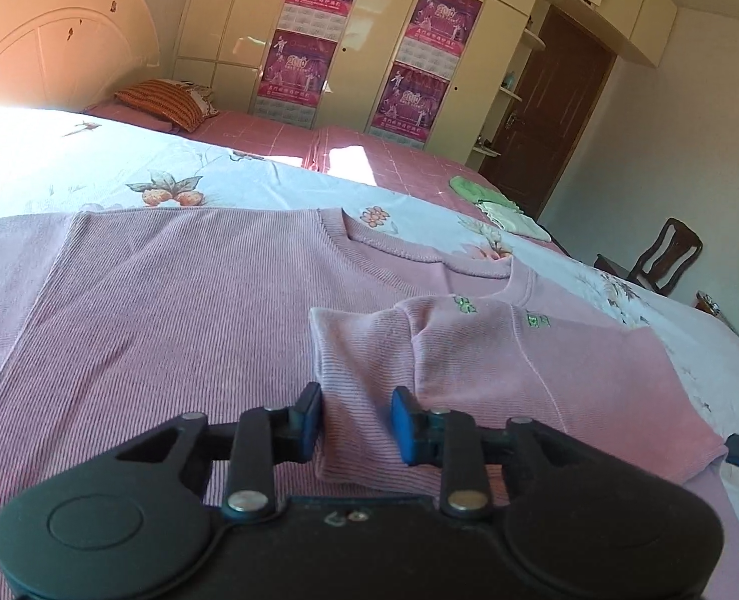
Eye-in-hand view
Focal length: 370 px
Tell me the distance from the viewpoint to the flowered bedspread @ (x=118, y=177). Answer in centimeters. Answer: 22.9
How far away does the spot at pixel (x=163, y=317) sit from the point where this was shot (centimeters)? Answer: 15.1
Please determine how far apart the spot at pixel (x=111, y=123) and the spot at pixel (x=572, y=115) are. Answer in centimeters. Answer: 340.8
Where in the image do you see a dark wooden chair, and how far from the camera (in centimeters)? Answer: (x=669, y=257), 191.3 cm
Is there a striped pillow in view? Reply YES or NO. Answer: YES.
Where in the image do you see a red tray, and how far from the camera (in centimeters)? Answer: Not in the image.
